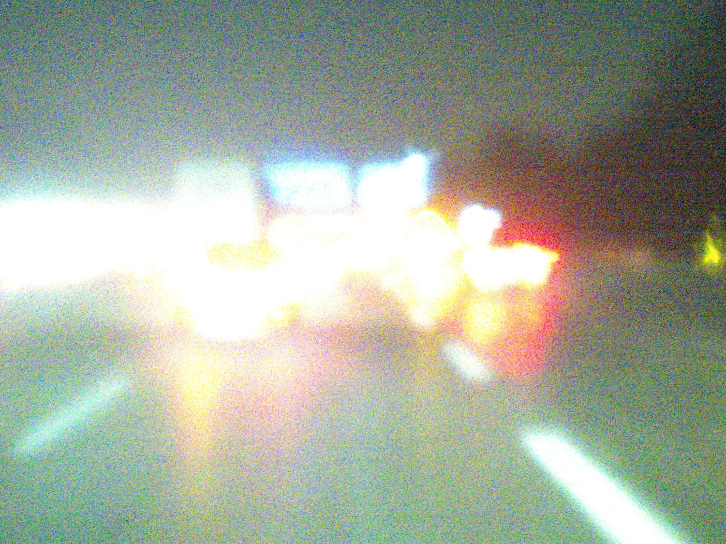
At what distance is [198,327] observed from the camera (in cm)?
2196

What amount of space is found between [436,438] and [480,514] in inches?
142

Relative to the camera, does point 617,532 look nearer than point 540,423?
Yes

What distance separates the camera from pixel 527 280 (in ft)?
139

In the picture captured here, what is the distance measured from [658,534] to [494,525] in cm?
86

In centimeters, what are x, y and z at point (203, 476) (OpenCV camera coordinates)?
(-100, 128, 1121)

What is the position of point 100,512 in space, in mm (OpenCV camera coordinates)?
(-1458, 1329, 9864)

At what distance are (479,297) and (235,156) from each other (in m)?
16.6

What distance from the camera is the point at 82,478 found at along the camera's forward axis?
36.7 feet

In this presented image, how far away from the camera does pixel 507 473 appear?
11455mm

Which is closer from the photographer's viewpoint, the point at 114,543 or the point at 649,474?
the point at 114,543

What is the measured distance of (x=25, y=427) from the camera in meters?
14.3

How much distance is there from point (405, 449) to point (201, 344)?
9.48 m

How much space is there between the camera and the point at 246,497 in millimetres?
10482

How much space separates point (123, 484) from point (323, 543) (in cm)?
242

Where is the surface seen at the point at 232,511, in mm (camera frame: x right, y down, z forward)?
(-728, 1333, 9934)

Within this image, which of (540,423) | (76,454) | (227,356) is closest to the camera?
(76,454)

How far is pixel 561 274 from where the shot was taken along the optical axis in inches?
1665

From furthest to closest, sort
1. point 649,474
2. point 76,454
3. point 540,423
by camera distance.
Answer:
point 540,423 > point 76,454 > point 649,474

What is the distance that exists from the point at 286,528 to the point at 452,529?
0.88 meters

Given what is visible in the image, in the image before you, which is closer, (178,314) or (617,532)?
(617,532)

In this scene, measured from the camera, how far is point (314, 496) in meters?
10.3

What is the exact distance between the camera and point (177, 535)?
9202mm
